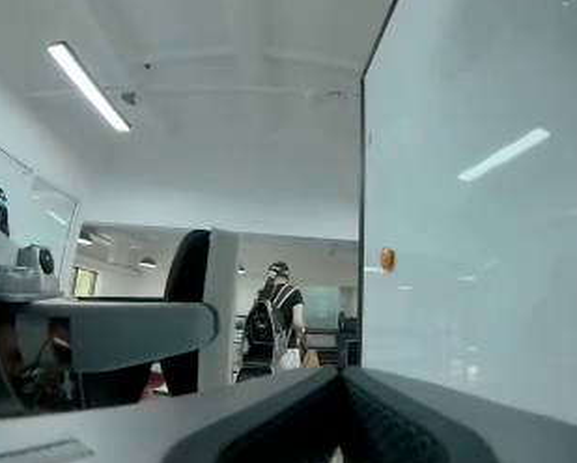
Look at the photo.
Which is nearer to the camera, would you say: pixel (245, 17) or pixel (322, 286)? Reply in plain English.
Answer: That's pixel (245, 17).
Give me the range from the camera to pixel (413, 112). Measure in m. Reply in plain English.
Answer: 0.32 m or so.
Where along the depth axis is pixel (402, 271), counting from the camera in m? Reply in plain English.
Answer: That's 0.31 m.
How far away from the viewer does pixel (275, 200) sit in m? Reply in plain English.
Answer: 4.39 m.
